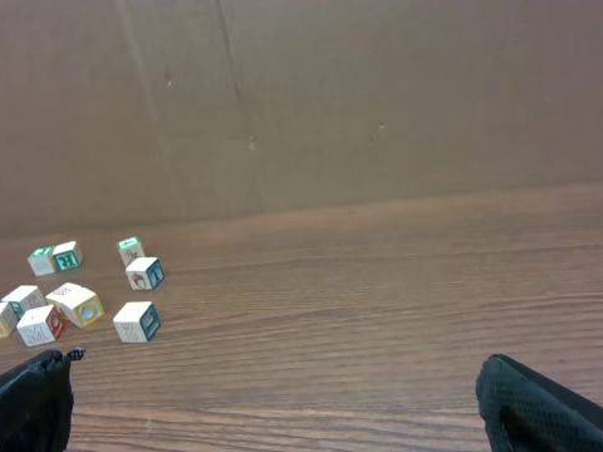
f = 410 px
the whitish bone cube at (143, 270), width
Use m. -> approximately 0.039 m
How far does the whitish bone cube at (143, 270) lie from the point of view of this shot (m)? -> approximately 0.492 m
